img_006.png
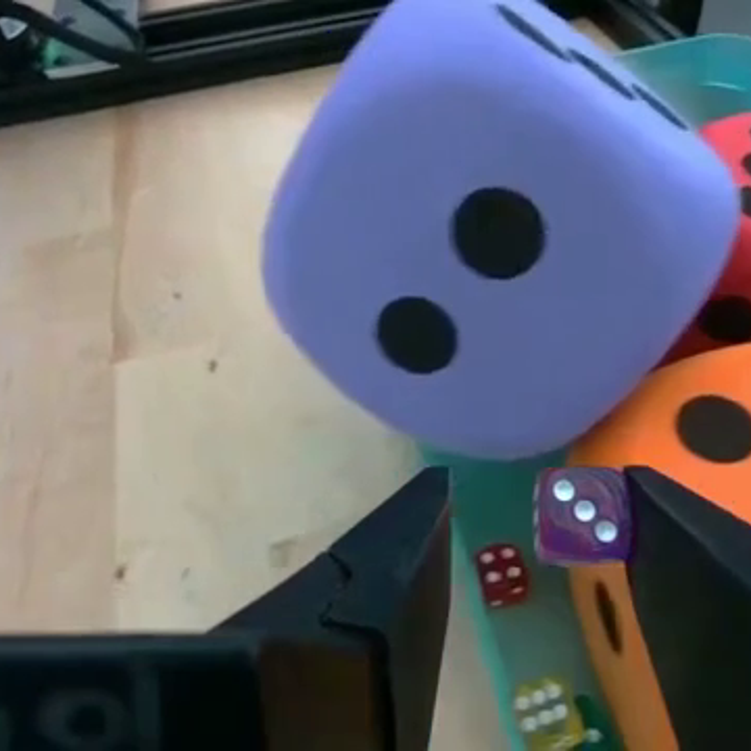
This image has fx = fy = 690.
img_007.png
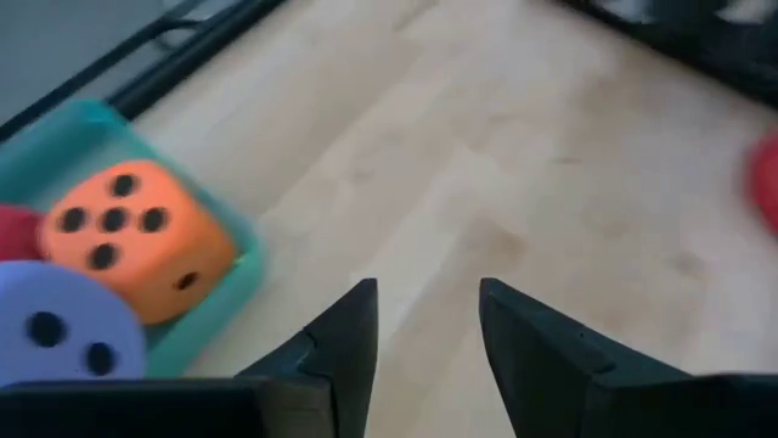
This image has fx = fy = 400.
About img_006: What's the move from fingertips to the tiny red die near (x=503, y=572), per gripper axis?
Left: 0.000 metres / down: 0.065 metres / forward: 0.069 metres
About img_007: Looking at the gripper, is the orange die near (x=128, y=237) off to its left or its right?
Left
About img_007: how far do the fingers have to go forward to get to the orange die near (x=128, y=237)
About 0.110 metres
